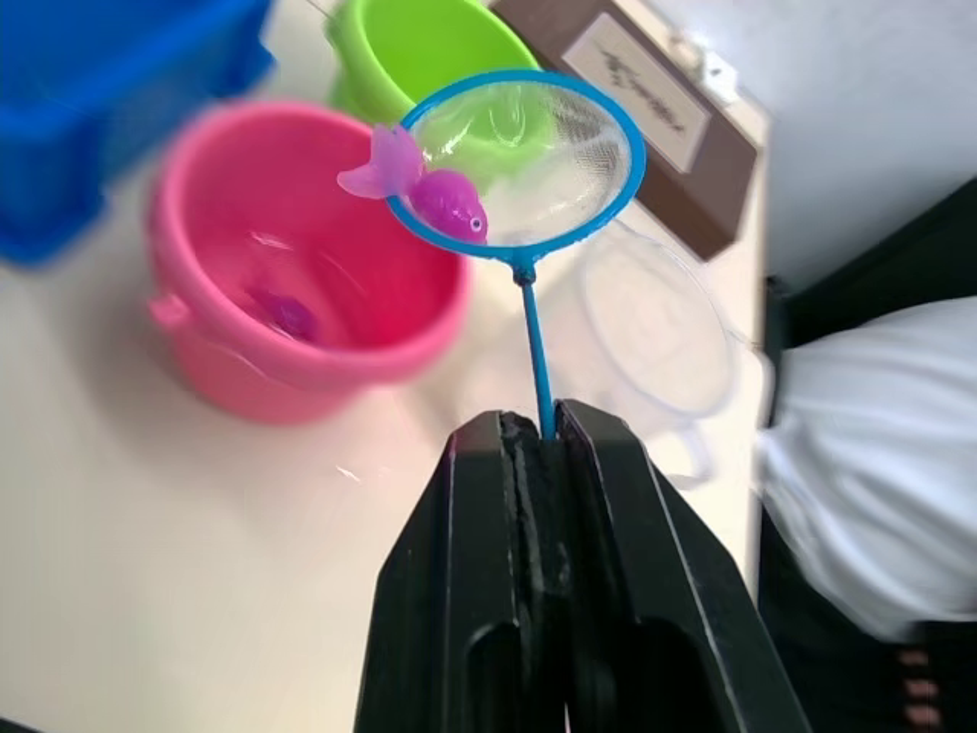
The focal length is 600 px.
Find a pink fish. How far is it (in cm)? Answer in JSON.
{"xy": [429, 185], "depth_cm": 17.0}
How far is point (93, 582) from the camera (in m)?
0.20
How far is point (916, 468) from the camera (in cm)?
63.8
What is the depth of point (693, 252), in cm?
49.4
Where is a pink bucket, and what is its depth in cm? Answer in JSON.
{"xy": [292, 260], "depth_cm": 27.2}
